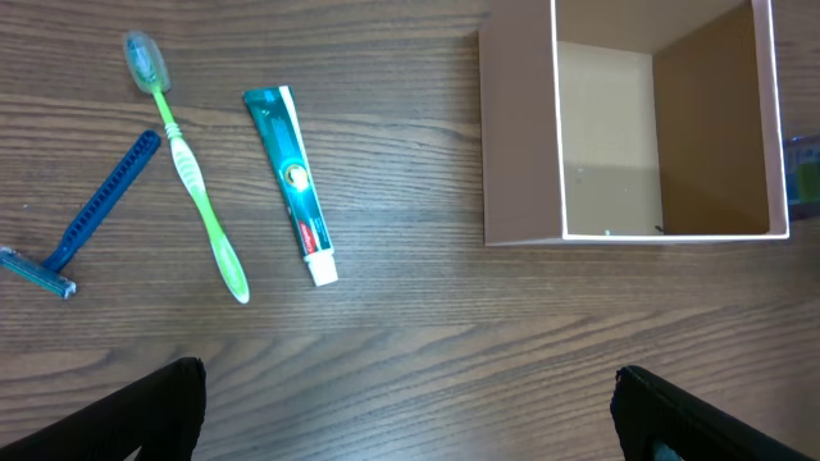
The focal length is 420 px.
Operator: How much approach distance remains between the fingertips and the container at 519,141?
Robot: 21cm
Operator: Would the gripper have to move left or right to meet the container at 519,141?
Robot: right
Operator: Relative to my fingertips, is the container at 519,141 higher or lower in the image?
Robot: higher
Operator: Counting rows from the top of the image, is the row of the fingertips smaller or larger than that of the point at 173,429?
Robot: smaller
